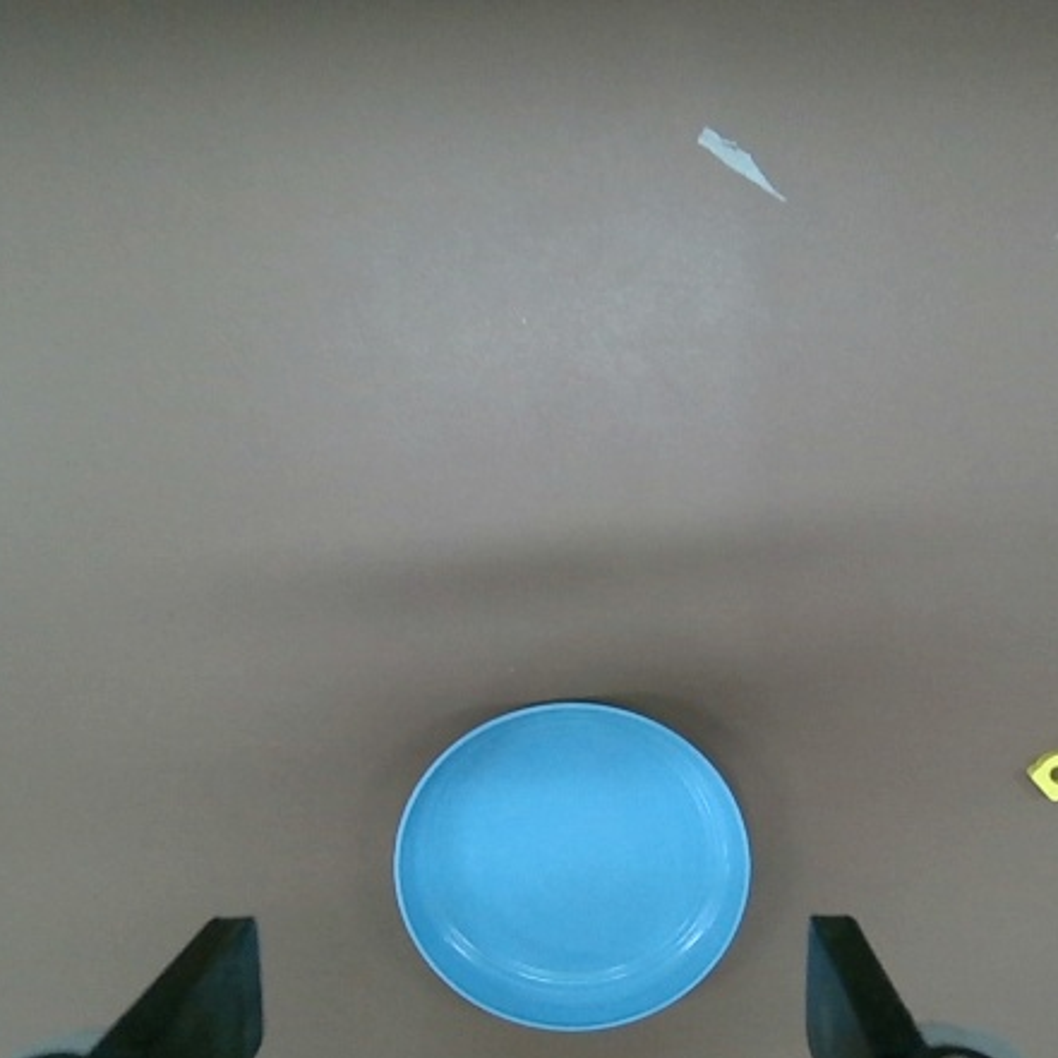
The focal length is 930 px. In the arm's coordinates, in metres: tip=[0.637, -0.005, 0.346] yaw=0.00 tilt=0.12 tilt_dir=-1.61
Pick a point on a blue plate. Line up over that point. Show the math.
Blue plate: pixel (569, 867)
Spot straight below the gripper: (579, 567)
Offset right in the image ≈ -0.009 m
Offset up in the image ≈ -0.173 m
Image right, in the arm's axes = (cos(yaw), sin(yaw)) = (cos(0.00), sin(0.00)) = (1.000, 0.000)
Image up, in the arm's axes = (-sin(yaw), cos(yaw)) = (0.000, 1.000)
Move = offset right · image right + offset up · image up = -0.009 · (1.000, 0.000) + (-0.173) · (0.000, 1.000) = (-0.009, -0.173) m
New position = tip + move = (0.637, -0.005) + (-0.009, -0.173) = (0.628, -0.178) m
Distance to move = √((-0.009)² + (-0.173)²) = 0.173 m
Lined up already (within 0.02 m)? 0.173 ≥ 0.02, so no
